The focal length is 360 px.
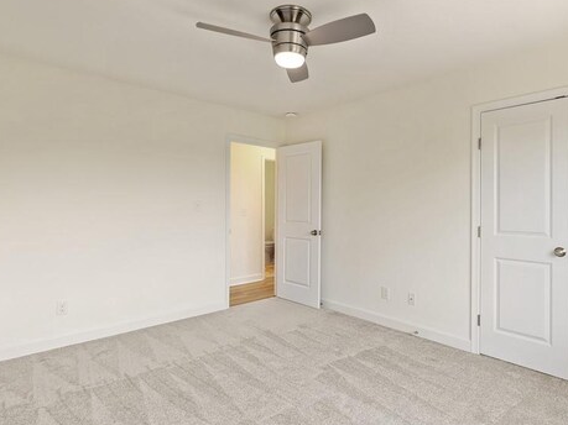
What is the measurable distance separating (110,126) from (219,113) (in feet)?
3.90

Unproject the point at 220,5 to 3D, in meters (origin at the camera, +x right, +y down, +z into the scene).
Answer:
(-0.36, -1.23, 2.18)

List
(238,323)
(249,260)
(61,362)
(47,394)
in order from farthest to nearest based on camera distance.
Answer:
1. (249,260)
2. (238,323)
3. (61,362)
4. (47,394)

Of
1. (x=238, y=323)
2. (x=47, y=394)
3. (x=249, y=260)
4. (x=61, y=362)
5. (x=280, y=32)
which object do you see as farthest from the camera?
(x=249, y=260)

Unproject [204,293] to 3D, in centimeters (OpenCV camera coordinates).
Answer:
(-88, 93, 433)

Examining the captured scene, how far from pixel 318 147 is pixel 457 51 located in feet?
6.62

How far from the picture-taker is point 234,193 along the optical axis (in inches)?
227

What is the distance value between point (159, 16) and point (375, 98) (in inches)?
88.3

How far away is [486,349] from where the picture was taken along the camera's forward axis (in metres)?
2.88

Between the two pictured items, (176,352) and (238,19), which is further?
(176,352)

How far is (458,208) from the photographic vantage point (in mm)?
3042

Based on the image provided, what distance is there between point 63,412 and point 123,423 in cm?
42

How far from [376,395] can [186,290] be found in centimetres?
251

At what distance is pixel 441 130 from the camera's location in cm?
316

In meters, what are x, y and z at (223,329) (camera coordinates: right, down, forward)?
(-0.58, 1.16, 3.75)

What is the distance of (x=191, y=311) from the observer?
13.8ft

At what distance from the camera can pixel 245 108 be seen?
446 cm

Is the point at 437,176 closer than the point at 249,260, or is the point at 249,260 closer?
the point at 437,176

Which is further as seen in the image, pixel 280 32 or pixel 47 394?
pixel 47 394

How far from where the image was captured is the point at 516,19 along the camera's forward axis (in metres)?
2.13

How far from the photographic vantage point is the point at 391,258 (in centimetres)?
365

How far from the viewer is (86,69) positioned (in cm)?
341

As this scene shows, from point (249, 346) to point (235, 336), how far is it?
296 mm
